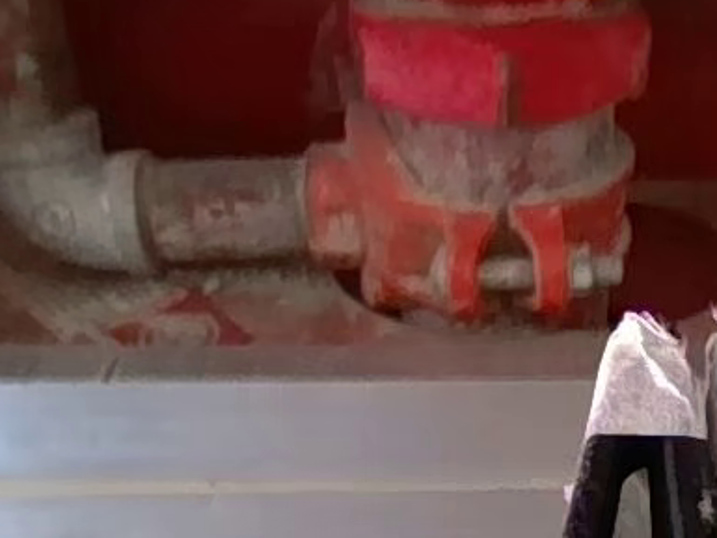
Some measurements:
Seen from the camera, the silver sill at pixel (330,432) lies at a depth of 362 mm.
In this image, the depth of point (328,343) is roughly 370 mm.
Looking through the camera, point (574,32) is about 350 mm away.
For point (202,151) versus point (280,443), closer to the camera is point (280,443).
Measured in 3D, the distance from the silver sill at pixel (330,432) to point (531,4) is 136 mm.
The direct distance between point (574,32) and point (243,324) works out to 148 mm.
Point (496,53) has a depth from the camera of 346 mm.
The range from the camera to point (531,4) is 347 mm.
